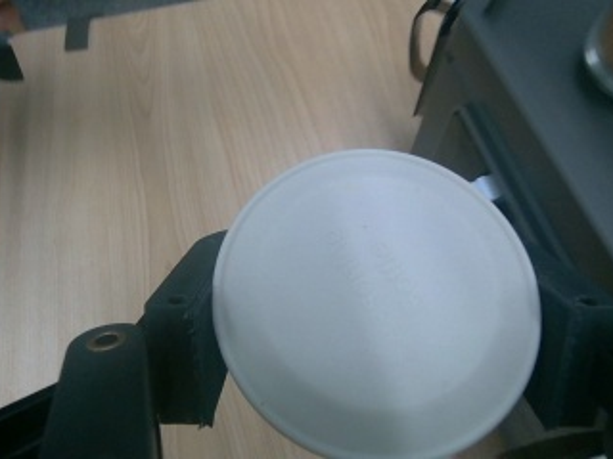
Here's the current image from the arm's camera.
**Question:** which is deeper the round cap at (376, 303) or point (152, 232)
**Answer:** Point (152, 232).

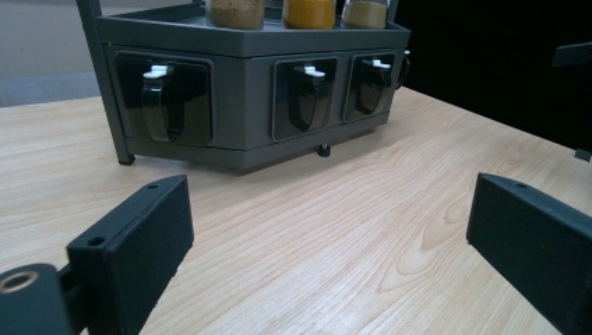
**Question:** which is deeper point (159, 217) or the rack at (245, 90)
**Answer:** The rack at (245, 90).

